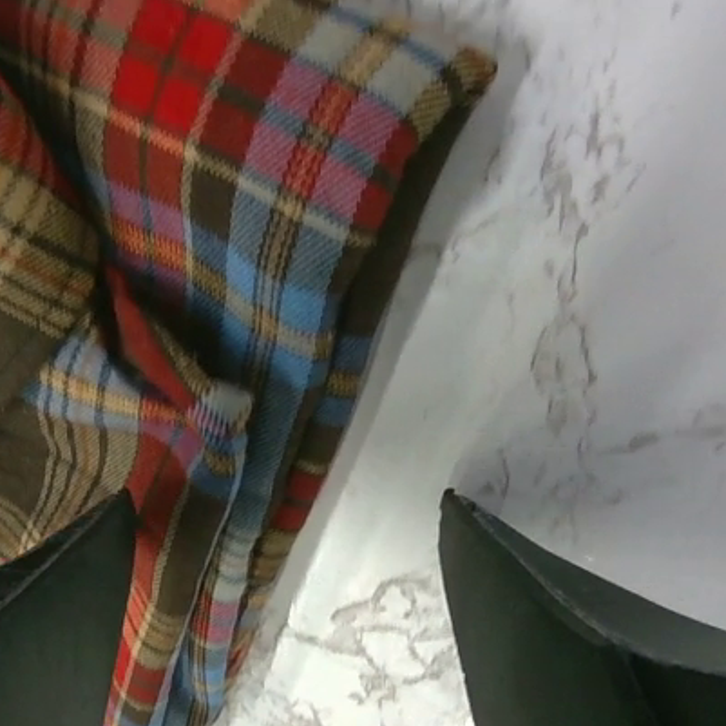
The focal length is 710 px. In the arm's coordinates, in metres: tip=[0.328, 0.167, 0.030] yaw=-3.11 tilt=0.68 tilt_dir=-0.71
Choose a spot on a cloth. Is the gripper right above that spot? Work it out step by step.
Cloth: pixel (183, 145)
Going straight down, the gripper lands at: (304, 496)
Gap right in the picture ≈ -0.012 m
Gap up in the picture ≈ 0.072 m
Picture right, in the arm's axes = (cos(yaw), sin(yaw)) = (cos(-3.11), sin(-3.11)) = (-1.000, -0.032)
Picture up, in the arm's axes = (-sin(yaw), cos(yaw)) = (0.032, -1.000)
Move = gap right × picture right + gap up × picture up = -0.012 × (-1.000, -0.032) + 0.072 × (0.032, -1.000) = (0.014, -0.072) m
New position = tip + move = (0.328, 0.167) + (0.014, -0.072) = (0.342, 0.095) m
Length of the move = √(0.014² + (-0.072)²) = 0.073 m
Lined up (within 0.02 m)? 0.073 ≥ 0.02, so no
